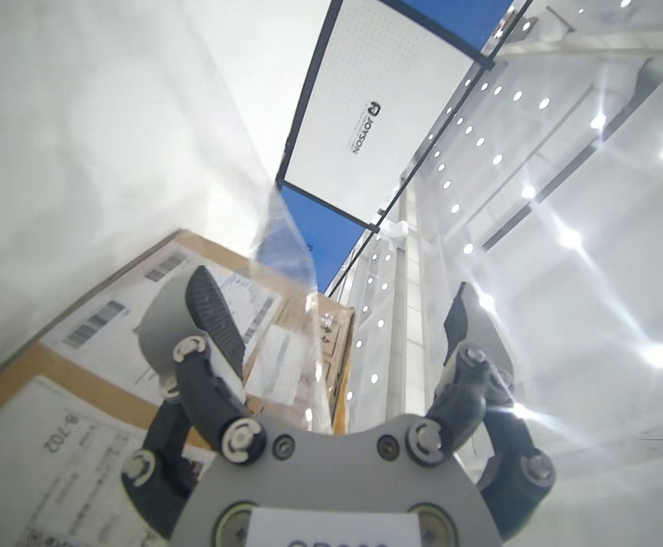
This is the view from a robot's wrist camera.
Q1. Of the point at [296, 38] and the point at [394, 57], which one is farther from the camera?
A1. point at [394, 57]

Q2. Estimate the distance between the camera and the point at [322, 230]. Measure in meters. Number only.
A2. 2.60

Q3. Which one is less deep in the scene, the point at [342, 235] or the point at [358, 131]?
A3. point at [358, 131]

